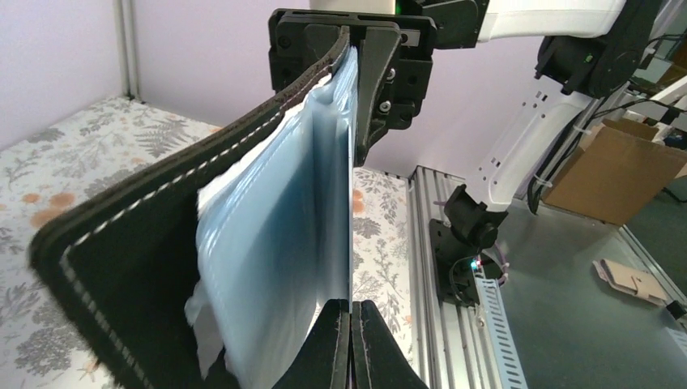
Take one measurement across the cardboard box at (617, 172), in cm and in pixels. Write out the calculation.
Actual size: about 24.7 cm
Edges: (585, 215), (652, 128)
Apparent size = sqrt((652 - 585)^2 + (215 - 128)^2) = 110 px
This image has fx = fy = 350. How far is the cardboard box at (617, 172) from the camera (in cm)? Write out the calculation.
Distance from the camera = focal length * actual size / apparent size = 350 * 24.7 / 110 = 78.6 cm
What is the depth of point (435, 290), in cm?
57.8
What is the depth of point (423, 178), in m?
0.848
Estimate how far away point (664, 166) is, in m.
0.812
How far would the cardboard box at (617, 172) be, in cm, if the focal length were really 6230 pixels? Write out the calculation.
Distance from the camera = focal length * actual size / apparent size = 6230 * 24.7 / 110 = 1398.9 cm
